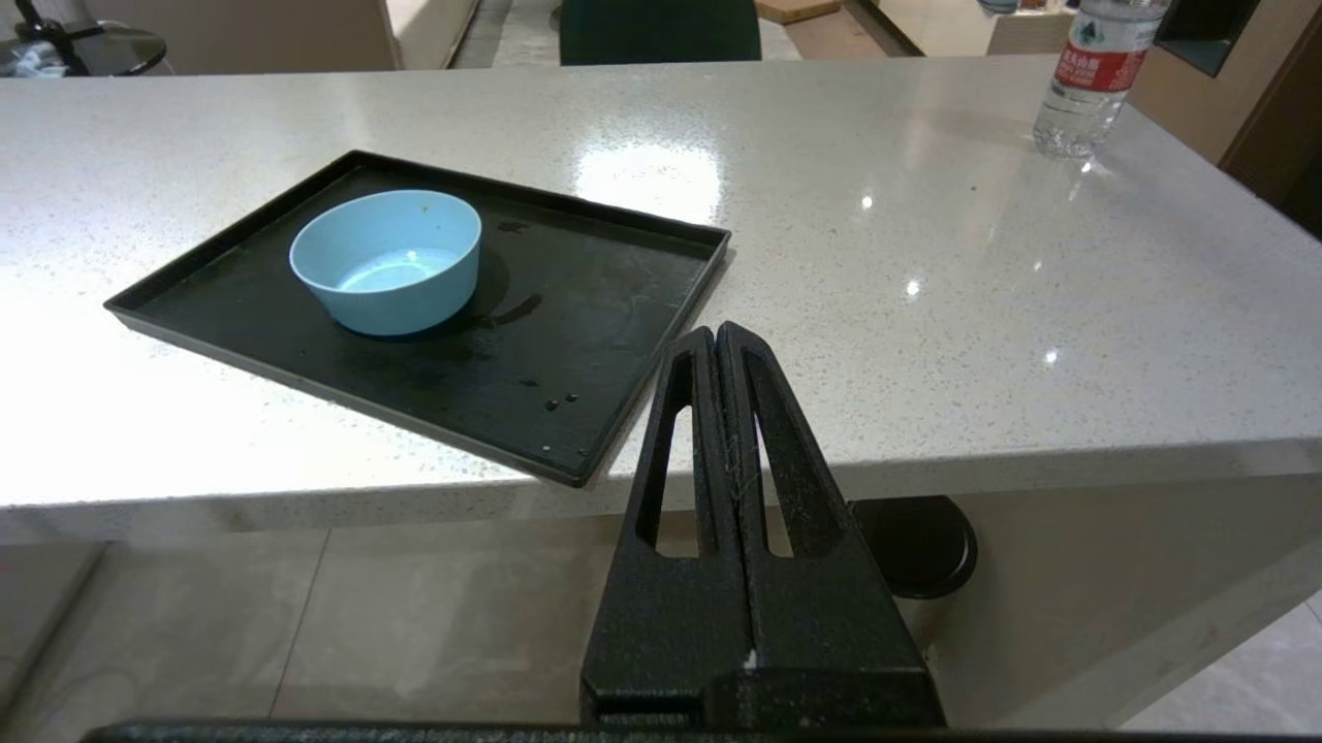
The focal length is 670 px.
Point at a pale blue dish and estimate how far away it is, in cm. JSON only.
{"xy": [383, 254], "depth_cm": 48.8}
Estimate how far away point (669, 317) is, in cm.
44.8
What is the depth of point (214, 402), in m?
0.389
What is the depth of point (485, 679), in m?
1.119
